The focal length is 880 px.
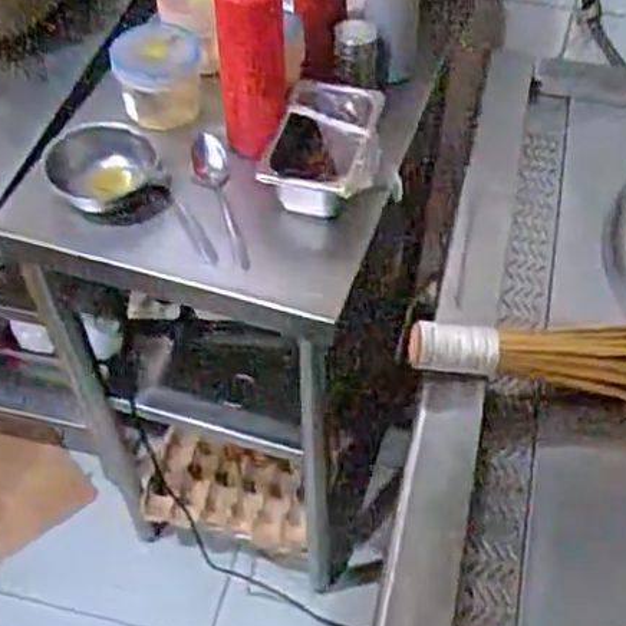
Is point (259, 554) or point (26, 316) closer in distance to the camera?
point (26, 316)

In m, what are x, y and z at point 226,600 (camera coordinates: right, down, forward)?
(-0.154, 0.514, 1.586)

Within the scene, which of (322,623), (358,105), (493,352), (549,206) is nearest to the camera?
(493,352)

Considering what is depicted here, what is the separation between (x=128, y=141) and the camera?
1039mm

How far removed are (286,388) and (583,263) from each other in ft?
1.54

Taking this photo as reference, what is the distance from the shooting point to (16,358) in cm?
163.3

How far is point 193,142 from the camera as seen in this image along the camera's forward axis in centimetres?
104.9

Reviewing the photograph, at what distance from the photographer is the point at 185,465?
1601 mm

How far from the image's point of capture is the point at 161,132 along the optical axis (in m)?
1.06

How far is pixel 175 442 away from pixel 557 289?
2.708 ft

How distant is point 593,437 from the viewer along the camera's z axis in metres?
0.94

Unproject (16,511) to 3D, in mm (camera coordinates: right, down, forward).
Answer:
(-609, 409, 1845)

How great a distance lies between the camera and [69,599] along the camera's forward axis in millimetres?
1611

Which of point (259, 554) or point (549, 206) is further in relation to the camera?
point (259, 554)

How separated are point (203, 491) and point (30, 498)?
46.4cm

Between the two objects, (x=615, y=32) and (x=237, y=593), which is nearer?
(x=615, y=32)

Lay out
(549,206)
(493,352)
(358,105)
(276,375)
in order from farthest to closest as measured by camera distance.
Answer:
1. (276,375)
2. (549,206)
3. (358,105)
4. (493,352)

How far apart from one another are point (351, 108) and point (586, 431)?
448 millimetres

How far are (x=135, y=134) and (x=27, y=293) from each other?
1.239 ft

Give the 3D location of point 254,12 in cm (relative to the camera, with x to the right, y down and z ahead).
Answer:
(-7.1, -36.8, 107.9)

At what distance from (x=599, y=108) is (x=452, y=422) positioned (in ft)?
1.63

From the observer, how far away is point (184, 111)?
3.540 feet

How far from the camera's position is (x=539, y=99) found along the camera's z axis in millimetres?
1264
